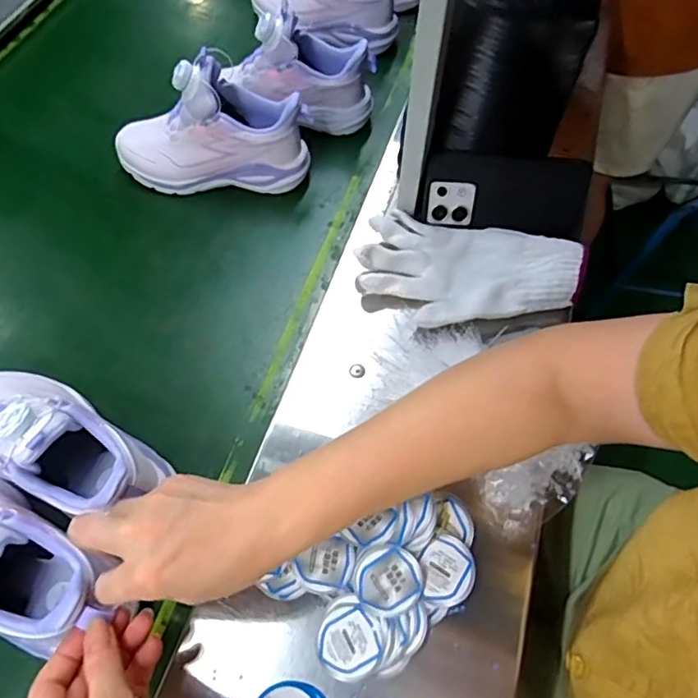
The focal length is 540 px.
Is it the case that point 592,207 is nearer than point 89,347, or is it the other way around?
point 89,347

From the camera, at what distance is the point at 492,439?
351 millimetres

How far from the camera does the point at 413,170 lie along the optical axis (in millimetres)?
542

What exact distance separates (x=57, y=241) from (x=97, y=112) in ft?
0.701

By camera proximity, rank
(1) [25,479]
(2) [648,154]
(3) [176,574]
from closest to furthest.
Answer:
(3) [176,574] < (1) [25,479] < (2) [648,154]

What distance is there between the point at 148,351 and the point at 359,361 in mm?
209

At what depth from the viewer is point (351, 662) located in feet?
1.250

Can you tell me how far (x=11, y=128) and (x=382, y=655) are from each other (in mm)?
735

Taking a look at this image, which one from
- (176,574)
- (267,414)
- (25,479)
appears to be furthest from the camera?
(267,414)

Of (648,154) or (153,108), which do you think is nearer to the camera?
(153,108)

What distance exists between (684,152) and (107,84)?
1.383m

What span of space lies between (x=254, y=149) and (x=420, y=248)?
8.49 inches

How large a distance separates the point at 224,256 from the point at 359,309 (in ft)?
0.537

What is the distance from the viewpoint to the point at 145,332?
1.788ft

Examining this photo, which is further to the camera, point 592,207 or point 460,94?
point 592,207

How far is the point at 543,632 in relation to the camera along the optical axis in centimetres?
51.8

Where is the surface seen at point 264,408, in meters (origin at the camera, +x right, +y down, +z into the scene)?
(-0.079, 0.056, 0.507)

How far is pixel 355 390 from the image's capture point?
49.0 cm

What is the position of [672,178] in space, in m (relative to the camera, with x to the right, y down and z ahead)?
(0.830, -0.438, 1.398)

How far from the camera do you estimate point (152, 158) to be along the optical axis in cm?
60.9

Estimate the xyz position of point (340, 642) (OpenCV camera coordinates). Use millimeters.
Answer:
(-6, 208, 386)

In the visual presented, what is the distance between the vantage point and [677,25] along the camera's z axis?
2.822 feet

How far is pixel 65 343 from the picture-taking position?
1.797 ft
